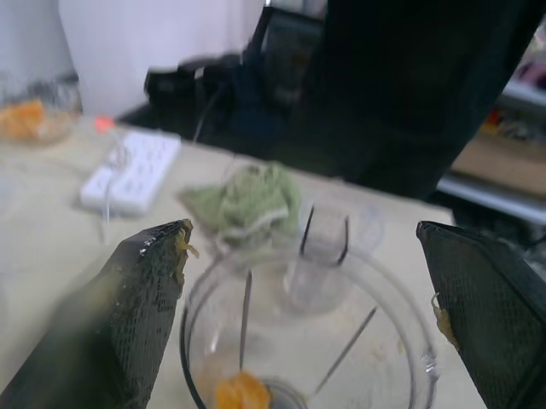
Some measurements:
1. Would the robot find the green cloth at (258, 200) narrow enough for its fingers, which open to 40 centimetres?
yes
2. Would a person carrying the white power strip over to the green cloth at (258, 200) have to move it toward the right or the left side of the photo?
right
